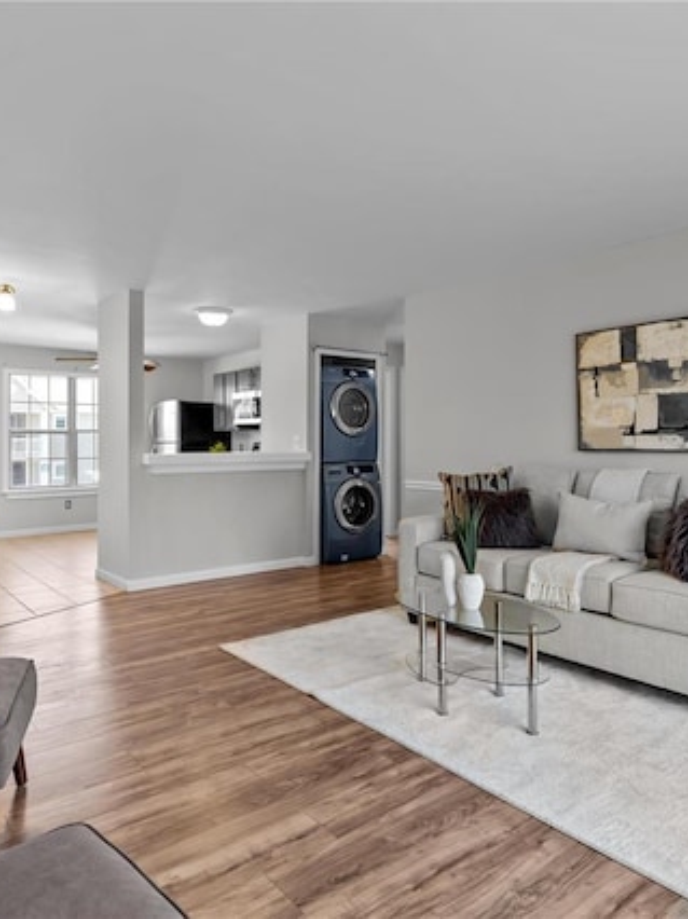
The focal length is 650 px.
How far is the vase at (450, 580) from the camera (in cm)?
306.8
